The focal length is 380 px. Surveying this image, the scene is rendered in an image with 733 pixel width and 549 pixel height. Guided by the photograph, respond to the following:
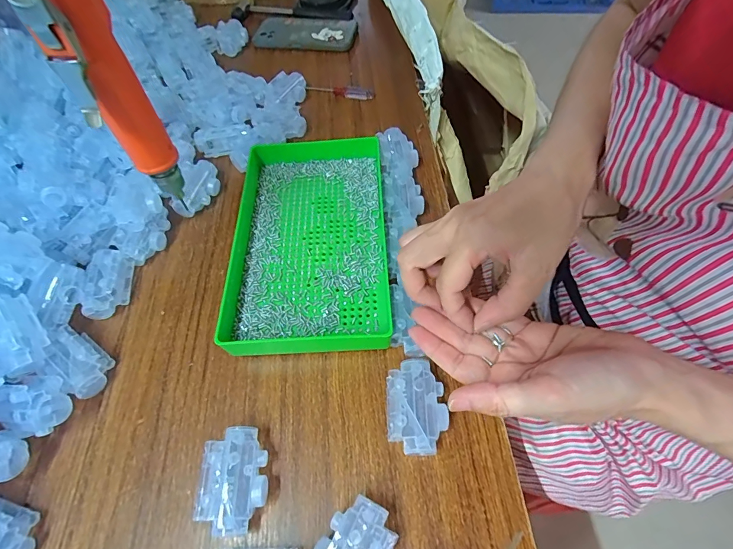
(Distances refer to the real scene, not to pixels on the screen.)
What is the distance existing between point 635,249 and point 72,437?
456mm

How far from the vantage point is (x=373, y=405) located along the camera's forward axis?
12.60 inches

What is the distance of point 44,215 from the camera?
1.223 feet

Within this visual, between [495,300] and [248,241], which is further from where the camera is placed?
[248,241]

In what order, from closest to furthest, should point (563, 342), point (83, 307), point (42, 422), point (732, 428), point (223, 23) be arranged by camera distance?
1. point (732, 428)
2. point (563, 342)
3. point (42, 422)
4. point (83, 307)
5. point (223, 23)

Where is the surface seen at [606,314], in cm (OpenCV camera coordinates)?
(20.7, 3.5, 32.9)

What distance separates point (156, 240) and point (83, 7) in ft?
0.743

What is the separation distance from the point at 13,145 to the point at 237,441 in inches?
15.60

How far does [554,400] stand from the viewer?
211 mm

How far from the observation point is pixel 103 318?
0.370 meters

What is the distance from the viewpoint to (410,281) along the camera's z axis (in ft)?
0.876

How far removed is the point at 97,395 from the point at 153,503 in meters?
0.109

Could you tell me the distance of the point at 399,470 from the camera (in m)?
0.293

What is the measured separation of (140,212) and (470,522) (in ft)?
1.306

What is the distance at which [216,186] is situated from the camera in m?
0.445

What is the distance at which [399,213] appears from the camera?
1.296 ft

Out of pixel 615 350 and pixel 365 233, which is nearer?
pixel 615 350

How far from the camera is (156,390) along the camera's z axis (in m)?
0.335

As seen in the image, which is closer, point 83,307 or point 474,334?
point 474,334

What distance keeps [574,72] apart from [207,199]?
390 millimetres

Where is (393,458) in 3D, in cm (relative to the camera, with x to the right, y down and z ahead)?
(2.1, 14.4, 29.8)

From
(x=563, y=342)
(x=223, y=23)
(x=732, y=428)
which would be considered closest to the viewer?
(x=732, y=428)

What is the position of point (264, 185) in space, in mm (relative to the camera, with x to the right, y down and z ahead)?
(-117, -103, 437)
